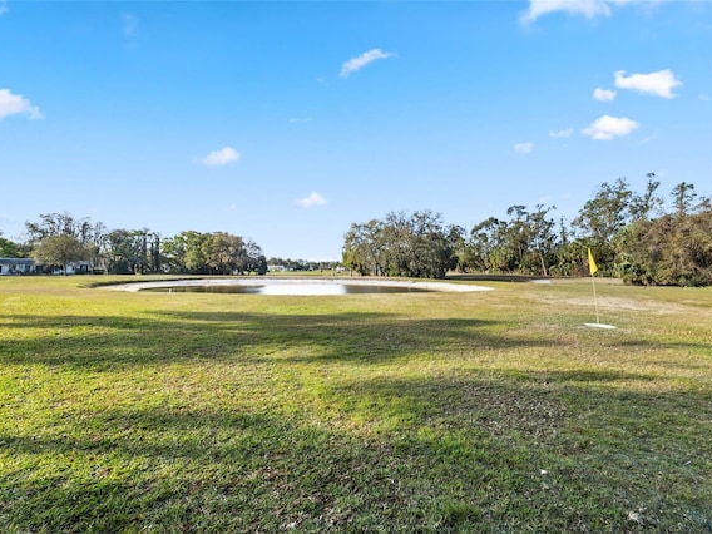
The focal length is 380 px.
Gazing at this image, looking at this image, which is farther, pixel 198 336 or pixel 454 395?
pixel 198 336

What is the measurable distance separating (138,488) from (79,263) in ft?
241

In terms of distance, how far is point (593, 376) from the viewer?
4.38 meters

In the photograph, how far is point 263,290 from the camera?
21.7 m

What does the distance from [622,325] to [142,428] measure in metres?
9.03

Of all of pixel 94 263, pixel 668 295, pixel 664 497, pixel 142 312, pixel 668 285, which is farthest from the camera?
pixel 94 263

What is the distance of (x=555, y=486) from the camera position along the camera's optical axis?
2.20 metres

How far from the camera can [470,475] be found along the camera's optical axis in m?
2.32

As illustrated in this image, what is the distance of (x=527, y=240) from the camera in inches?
1945

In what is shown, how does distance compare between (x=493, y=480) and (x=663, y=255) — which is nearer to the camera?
(x=493, y=480)

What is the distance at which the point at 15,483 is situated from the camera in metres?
2.25

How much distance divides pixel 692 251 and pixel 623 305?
2001 centimetres

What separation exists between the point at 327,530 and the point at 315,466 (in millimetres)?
557

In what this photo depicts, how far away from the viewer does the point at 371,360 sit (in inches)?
201

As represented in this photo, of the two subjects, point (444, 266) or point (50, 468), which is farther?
point (444, 266)

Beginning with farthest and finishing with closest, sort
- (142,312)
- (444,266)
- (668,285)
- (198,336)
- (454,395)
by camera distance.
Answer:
1. (444,266)
2. (668,285)
3. (142,312)
4. (198,336)
5. (454,395)

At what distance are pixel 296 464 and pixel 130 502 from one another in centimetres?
90

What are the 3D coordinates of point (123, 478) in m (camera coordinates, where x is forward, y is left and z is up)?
(2.30, 1.37, -1.25)

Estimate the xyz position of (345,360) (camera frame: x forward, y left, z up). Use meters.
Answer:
(5.11, 0.13, -1.25)

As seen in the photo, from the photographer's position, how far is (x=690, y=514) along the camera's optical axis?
76.8 inches

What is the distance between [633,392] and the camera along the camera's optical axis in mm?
3804

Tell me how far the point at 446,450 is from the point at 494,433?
1.63 ft

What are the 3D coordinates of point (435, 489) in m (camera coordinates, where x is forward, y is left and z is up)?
(2.19, -0.46, -1.28)
